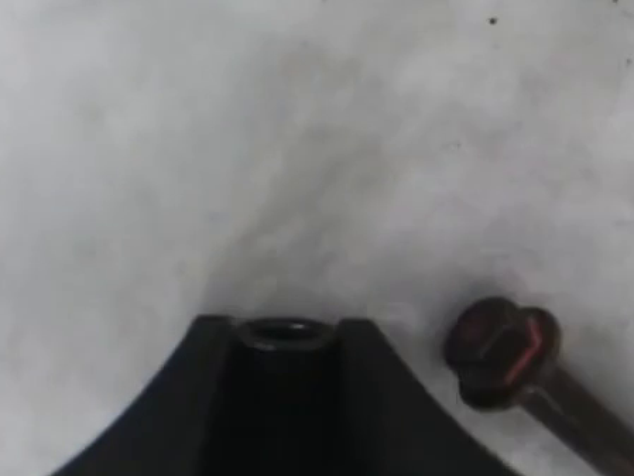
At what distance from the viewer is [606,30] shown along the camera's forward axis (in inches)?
4.89

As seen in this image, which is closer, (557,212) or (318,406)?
(318,406)

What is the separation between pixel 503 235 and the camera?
13.0cm

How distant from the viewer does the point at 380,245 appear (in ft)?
0.42

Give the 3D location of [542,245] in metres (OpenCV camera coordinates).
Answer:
(0.041, 0.001, 0.131)

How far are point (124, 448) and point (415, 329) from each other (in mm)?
68

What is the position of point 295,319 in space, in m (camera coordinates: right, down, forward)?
(-0.004, 0.014, 0.118)

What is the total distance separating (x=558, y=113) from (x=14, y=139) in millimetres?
97

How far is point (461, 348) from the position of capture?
0.419ft

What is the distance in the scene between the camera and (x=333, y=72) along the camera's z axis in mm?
122

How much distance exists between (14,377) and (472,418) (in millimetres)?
85

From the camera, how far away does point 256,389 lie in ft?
0.35

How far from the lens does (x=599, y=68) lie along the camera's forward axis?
0.412 ft

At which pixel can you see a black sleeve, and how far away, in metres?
[284, 415], 0.105 metres

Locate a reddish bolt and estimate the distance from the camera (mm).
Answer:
[503,355], 123 mm

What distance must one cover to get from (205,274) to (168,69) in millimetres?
37

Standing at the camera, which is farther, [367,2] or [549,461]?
[549,461]

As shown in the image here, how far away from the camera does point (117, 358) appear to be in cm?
12.9

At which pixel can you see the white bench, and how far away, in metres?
(109, 85), 0.119 metres
